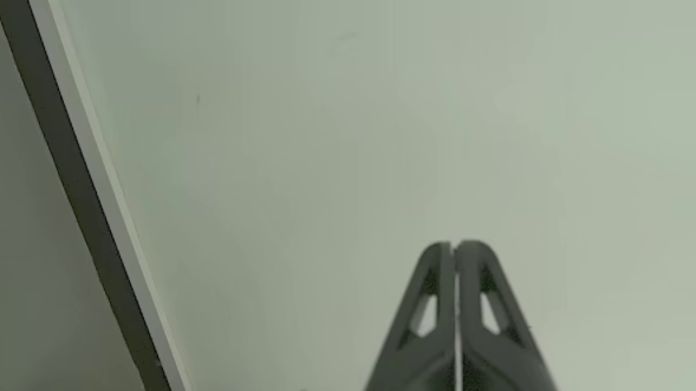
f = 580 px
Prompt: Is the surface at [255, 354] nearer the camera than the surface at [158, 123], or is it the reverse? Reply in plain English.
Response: The surface at [158, 123].

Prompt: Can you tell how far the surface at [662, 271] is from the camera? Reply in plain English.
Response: 0.693 m.

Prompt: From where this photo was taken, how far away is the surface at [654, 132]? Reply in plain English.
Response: Around 0.605 m.

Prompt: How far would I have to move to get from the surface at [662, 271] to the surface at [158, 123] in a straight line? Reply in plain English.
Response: The distance is about 0.651 m.

